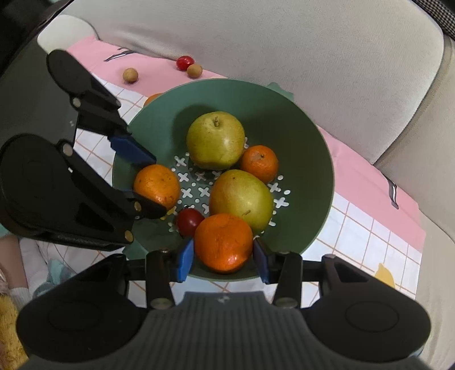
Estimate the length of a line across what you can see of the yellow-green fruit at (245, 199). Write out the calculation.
Real size ≈ 5.9 cm
Edge pixels: (213, 186), (272, 211)
Size in the image = √((272 - 213)² + (211 - 186)²) = 64 px
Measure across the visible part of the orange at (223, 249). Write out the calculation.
Real size ≈ 4.2 cm
Edge pixels: (223, 213), (223, 273)
Size in the image = 273 - 213 = 60 px
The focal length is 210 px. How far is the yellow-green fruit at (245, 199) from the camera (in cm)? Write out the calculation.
Distance from the camera = focal length · real size / size in the image = 210 · 5.9 / 64 = 19.4 cm
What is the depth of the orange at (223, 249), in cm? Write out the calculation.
Distance from the camera = focal length · real size / size in the image = 210 · 4.2 / 60 = 14.7 cm
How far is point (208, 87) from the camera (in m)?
0.209
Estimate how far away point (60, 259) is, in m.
0.192
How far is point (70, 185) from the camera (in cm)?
8.2
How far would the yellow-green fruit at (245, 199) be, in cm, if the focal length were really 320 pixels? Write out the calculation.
Distance from the camera = focal length · real size / size in the image = 320 · 5.9 / 64 = 29.5 cm
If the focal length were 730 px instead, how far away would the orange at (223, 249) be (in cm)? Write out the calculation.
Distance from the camera = focal length · real size / size in the image = 730 · 4.2 / 60 = 51.1 cm
